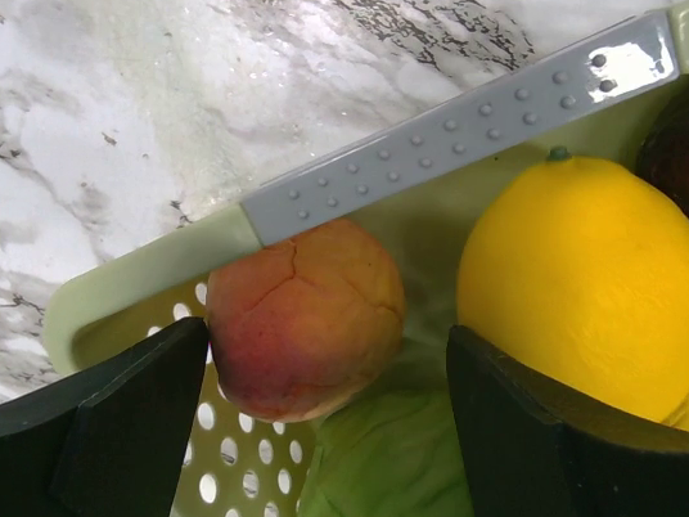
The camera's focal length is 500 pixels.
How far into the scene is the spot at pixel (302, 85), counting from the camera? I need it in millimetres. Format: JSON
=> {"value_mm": 171}
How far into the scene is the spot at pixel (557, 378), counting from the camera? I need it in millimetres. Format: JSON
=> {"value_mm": 120}
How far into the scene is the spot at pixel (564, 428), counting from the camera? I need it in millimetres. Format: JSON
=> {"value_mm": 73}
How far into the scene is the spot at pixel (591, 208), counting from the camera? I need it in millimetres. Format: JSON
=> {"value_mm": 118}
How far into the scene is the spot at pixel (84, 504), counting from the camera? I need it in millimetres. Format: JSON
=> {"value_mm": 80}
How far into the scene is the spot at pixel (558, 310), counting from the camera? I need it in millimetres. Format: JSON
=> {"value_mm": 118}
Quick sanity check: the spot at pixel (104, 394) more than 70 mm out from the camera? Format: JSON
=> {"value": true}
